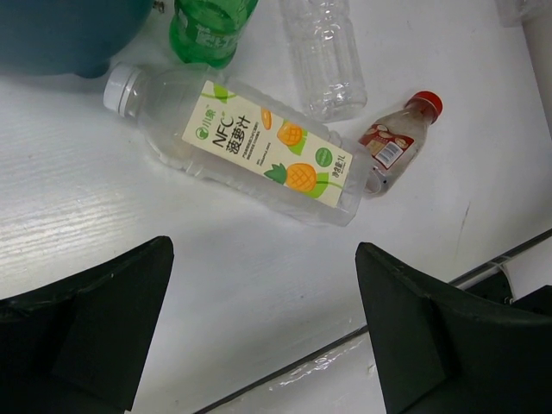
### The white-orange-green label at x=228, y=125 stays put; if you carried the red-capped bottle at x=395, y=138 there, would you move it right or left across the image?
Left.

### Which way, left or right, should the red-capped bottle at x=395, y=138 be dragged across the image to reach the green bottle at x=205, y=26?
Left.

### If someone slid the green bottle at x=205, y=26 over to the white-orange-green label, would it travel up or down in the frame?
Down.

### Express, in the camera's frame, the shift needed to bring the white-orange-green label at x=228, y=125 to the location of the labelled bottle at x=211, y=127: left/right, up/down, forward/back.
0.012 m left; 0.002 m down; 0.004 m back.

### Take the green bottle at x=205, y=26 as the reference point: in the frame, is the red-capped bottle at x=395, y=138 up or down from it?
Down.

